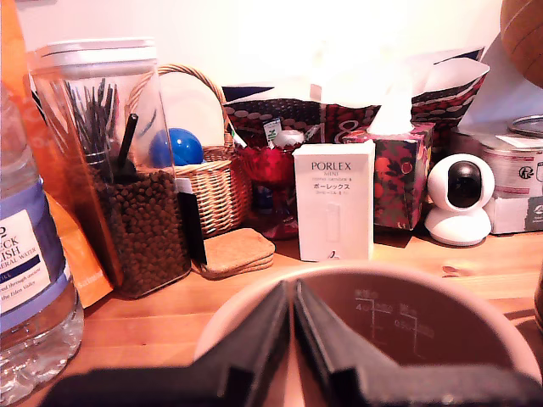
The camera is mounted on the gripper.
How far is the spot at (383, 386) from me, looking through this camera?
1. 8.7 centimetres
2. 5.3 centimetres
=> 2
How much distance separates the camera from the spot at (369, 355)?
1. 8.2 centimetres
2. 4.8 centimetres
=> 1
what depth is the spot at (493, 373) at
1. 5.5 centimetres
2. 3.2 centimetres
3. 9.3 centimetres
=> 1
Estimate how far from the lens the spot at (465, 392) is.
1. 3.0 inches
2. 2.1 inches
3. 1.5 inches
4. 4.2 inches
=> 2
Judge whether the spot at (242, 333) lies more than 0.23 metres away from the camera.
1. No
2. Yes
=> 1
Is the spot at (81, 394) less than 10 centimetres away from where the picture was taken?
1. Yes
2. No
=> 1
